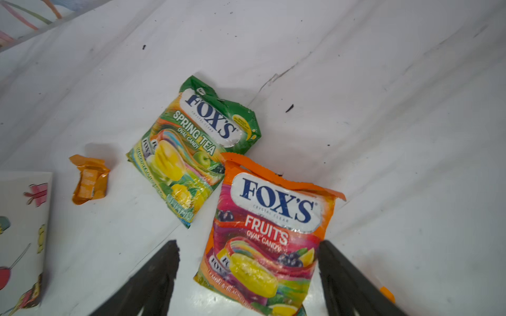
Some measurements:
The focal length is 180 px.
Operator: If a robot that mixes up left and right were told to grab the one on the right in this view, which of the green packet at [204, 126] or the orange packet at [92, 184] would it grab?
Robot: the orange packet
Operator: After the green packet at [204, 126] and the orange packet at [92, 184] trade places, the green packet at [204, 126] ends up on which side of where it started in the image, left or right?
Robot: left
